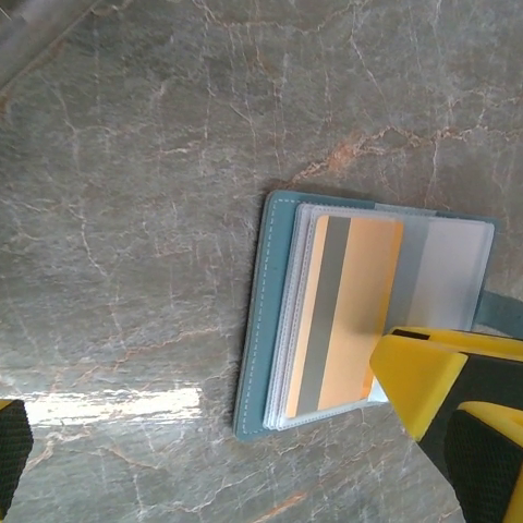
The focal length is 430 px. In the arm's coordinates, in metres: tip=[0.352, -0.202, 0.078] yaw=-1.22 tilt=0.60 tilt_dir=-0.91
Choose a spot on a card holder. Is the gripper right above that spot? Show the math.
Card holder: at (253, 328)
Spot straight below the gripper: (134, 320)
Error right in the picture: about 0.045 m
Error up in the picture: about -0.012 m
Picture right, in the arm's axes = (cos(yaw), sin(yaw)) = (cos(-1.22), sin(-1.22)) = (0.344, -0.939)
Picture up, in the arm's axes = (-sin(yaw), cos(yaw)) = (0.939, 0.344)
Move = error right * picture right + error up * picture up = 0.045 * (0.344, -0.939) + (-0.012) * (0.939, 0.344) = (0.004, -0.046) m
Target = tip + move = (0.352, -0.202) + (0.004, -0.046) = (0.356, -0.248) m
Distance to move = sqrt(0.004^2 + (-0.046)^2) = 0.046 m
Lined up (within 0.02 m)? 0.046 >= 0.02, so no
